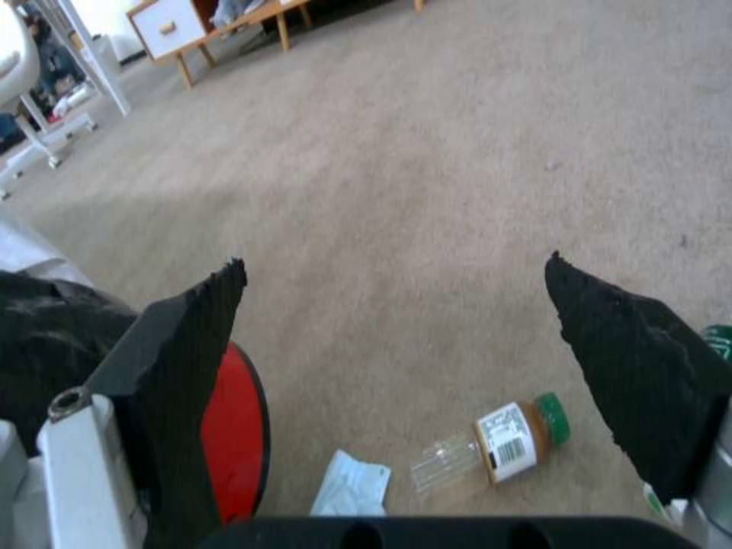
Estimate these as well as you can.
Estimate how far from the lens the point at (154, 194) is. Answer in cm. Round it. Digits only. 137
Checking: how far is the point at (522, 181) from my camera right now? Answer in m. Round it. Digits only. 0.66
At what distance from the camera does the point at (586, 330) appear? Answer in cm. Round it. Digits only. 10
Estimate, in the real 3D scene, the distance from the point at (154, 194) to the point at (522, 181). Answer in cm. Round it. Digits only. 128
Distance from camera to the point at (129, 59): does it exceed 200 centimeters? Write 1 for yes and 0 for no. 1
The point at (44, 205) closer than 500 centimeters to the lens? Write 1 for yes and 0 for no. 1
